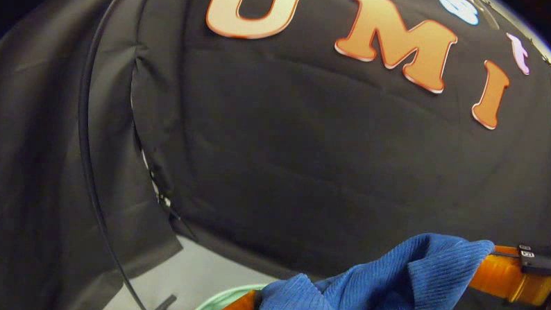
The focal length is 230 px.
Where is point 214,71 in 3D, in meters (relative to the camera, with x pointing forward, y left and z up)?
(0.623, 0.180, 0.300)

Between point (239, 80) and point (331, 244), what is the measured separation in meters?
0.712

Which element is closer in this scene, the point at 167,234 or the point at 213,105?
the point at 213,105

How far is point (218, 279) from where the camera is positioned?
27.60 inches

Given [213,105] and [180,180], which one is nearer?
[213,105]

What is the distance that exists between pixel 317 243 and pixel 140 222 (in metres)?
0.674

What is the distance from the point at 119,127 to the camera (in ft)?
1.981

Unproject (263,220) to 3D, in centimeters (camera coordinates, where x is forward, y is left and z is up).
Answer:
(76.2, 4.3, -26.8)

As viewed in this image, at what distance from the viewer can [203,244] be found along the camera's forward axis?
813 mm

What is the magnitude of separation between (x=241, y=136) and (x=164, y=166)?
34.1 cm

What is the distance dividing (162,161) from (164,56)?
443 mm

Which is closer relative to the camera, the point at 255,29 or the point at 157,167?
the point at 255,29

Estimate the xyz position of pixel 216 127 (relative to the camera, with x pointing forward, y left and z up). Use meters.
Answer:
(0.688, 0.185, 0.102)

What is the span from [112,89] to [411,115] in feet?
3.049

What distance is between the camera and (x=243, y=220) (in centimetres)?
77.7

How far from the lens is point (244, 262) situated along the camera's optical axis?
78.7 cm

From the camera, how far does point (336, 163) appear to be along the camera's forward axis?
2.127ft

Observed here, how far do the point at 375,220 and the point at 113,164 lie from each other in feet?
3.008

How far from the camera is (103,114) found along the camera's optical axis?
0.555m

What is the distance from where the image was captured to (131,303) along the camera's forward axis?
1.633 feet

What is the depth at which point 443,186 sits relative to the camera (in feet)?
1.973
